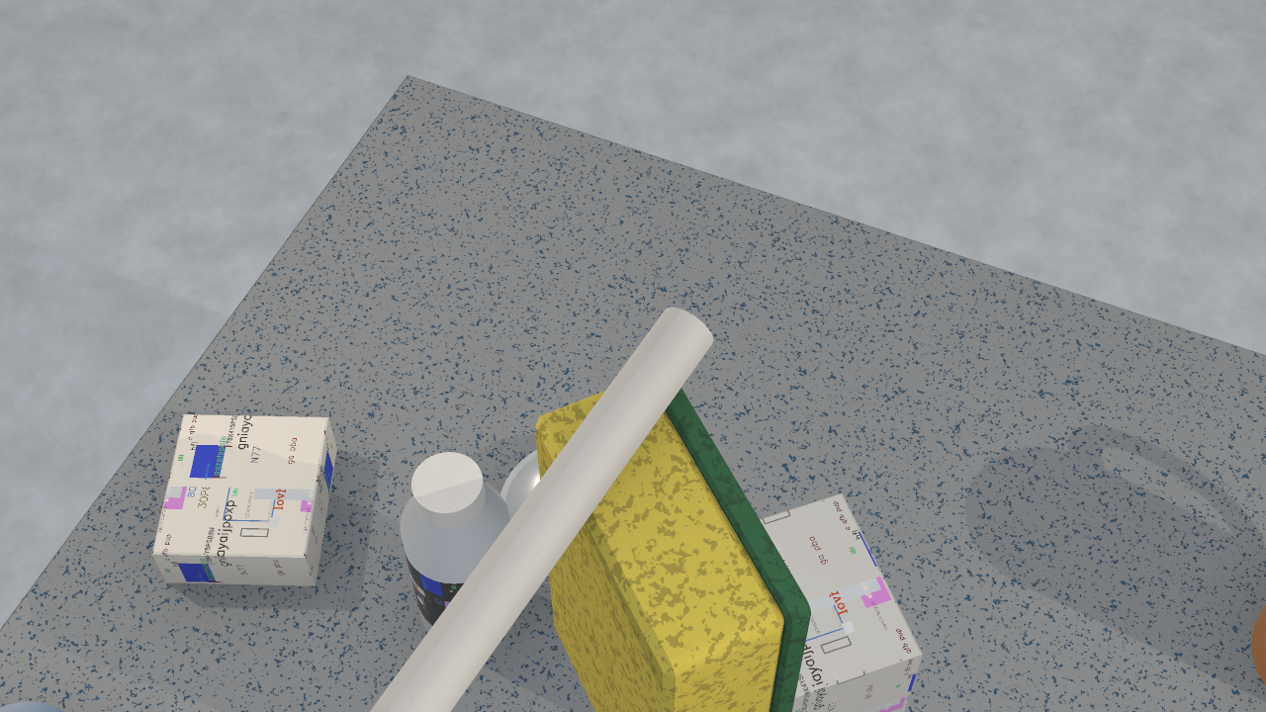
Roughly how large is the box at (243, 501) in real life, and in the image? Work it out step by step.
Physical size ≈ 8.3 cm
Opposite edges: (242, 583), (246, 415)
Size in the image = sqrt((246 - 242)^2 + (583 - 415)^2) = 168 px
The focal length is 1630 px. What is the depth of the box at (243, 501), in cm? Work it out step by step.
Distance = focal length * physical size / size in the image = 1630 * 8.3 / 168 = 80.5 cm
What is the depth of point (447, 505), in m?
0.678
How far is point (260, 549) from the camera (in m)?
0.760
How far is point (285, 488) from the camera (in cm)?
77.9
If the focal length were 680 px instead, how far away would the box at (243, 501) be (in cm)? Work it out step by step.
Distance = focal length * physical size / size in the image = 680 * 8.3 / 168 = 33.6 cm
